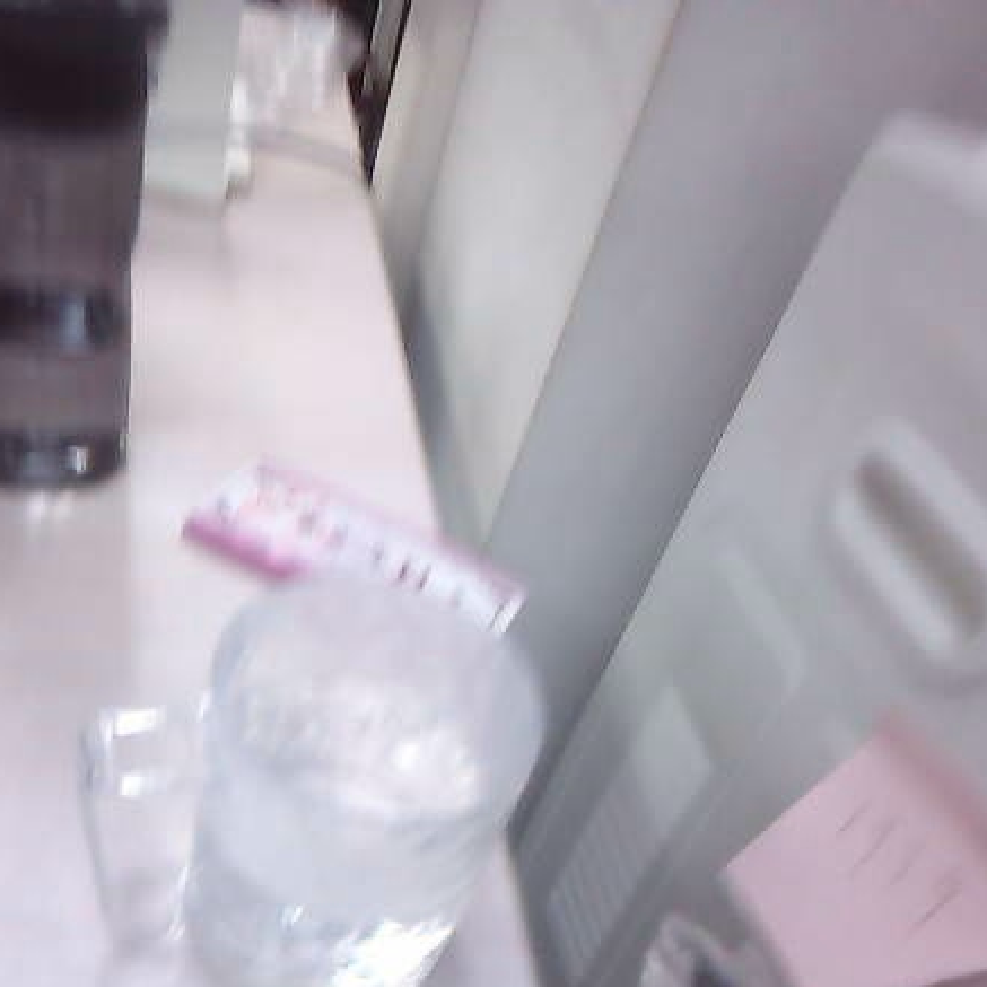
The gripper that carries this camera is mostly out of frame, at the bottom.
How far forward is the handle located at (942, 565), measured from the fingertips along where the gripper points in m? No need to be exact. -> about 0.19 m
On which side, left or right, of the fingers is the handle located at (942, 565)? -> right
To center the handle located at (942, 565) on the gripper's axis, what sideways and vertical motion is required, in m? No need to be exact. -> 0.17 m to the right; 0.07 m down
